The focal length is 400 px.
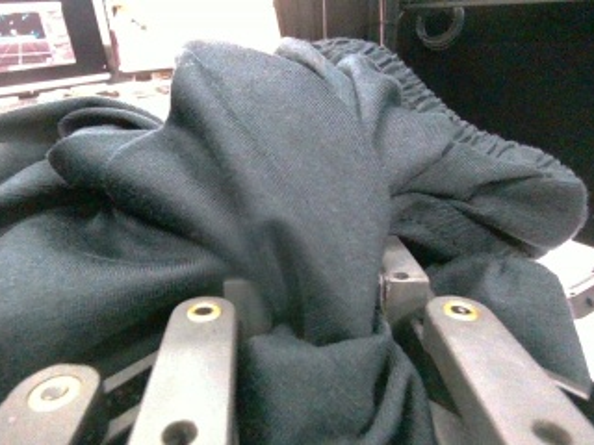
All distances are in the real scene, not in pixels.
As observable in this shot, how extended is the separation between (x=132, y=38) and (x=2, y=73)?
0.461m

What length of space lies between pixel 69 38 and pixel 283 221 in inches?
64.76

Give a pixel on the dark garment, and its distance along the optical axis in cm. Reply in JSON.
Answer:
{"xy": [249, 203], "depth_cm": 7.3}

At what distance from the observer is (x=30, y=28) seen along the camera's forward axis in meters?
1.281

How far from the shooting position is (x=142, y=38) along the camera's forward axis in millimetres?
1497

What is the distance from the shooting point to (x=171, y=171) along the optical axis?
3.10 inches

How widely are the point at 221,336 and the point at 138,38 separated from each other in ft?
5.602

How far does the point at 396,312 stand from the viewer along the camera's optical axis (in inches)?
3.21

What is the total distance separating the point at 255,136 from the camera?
76mm

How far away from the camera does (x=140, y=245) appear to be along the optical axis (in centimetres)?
8.1

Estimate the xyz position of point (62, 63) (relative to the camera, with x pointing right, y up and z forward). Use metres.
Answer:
(-0.834, 0.564, 1.371)

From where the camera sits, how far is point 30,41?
1296 mm

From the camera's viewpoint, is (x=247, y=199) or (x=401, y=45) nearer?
(x=247, y=199)

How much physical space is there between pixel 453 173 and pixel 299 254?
47mm

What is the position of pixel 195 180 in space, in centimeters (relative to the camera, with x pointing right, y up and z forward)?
(-2.0, 0.8, 7.8)

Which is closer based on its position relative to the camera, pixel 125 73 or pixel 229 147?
pixel 229 147

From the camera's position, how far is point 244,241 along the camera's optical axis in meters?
0.076
